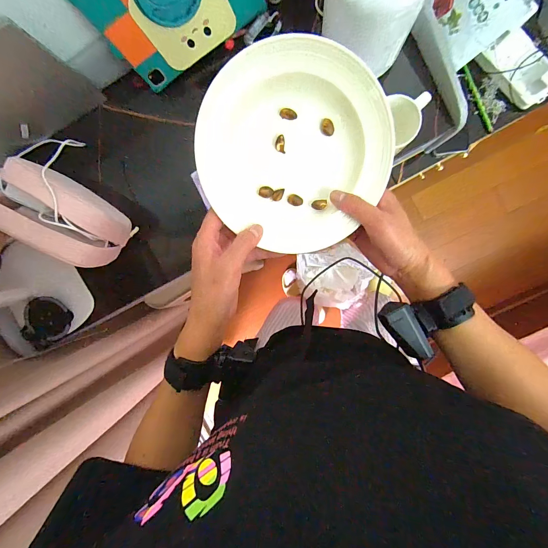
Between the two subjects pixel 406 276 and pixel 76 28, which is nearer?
pixel 406 276

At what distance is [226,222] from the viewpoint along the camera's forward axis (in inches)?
12.33

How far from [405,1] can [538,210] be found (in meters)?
1.39

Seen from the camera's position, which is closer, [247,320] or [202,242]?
[202,242]

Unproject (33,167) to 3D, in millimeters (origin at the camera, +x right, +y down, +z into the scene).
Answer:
(-399, -176, 498)

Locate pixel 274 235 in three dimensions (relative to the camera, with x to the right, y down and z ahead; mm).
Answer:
(1, -43, 334)

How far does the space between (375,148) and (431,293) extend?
6.57 inches

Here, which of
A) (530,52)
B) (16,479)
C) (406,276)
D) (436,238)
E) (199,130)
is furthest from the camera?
(436,238)

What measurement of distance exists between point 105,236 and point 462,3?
0.78 metres

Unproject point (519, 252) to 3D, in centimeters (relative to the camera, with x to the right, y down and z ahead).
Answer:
(114.3, -9.8, 140.1)

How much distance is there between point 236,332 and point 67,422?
2.590 ft

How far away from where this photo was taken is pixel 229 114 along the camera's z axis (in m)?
0.29

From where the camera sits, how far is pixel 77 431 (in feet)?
2.03

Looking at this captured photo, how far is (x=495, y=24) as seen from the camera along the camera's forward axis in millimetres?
559

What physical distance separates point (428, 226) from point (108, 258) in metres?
1.24

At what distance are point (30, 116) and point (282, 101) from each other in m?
0.55

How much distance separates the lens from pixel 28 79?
52.4 centimetres

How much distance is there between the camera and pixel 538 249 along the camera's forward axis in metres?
1.35

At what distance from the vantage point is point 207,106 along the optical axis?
28.0 cm

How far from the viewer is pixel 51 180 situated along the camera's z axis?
19.93 inches

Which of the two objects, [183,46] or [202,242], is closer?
[202,242]

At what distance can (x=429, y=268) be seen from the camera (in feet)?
1.05

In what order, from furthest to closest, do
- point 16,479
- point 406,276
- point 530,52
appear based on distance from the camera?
point 530,52, point 16,479, point 406,276
